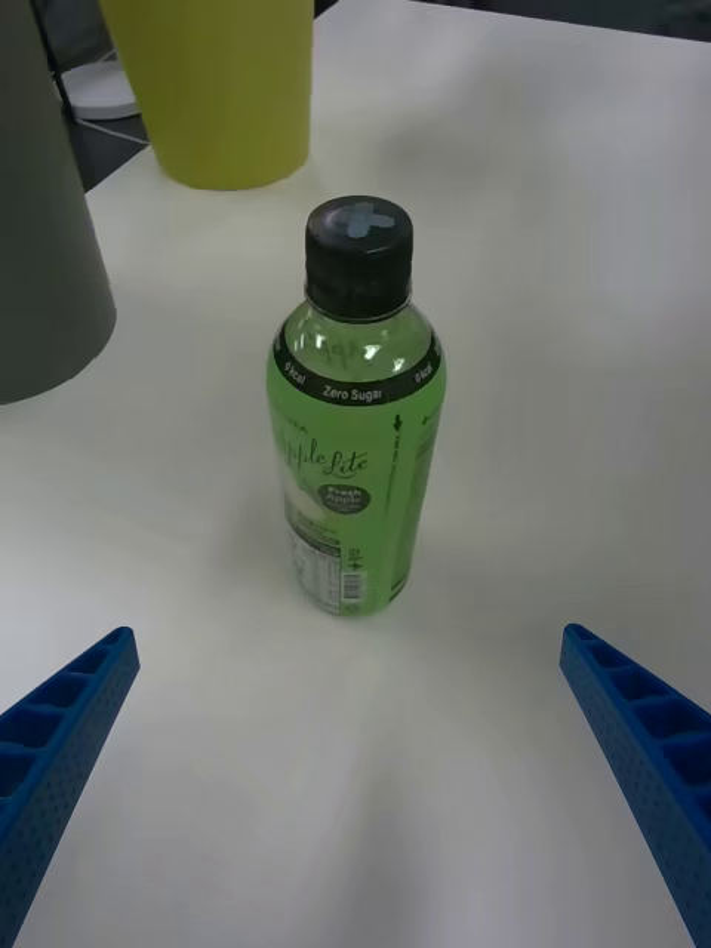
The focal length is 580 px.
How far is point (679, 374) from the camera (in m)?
0.421
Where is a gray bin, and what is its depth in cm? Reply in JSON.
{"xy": [37, 222], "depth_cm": 33.5}
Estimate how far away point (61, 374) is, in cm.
40.8
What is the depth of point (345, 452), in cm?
19.3
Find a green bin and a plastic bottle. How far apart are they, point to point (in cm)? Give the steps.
Green bin: at (215, 83), depth ≈ 48.6 cm
Plastic bottle: at (353, 430), depth ≈ 18.5 cm
Difference across the image ≈ 33.8 cm
Depth difference = 48.6 − 18.5 = 30.1 cm
Total distance = √(difference across the image² + depth difference²) = √(33.8² + 30.1²) = 45.3 cm
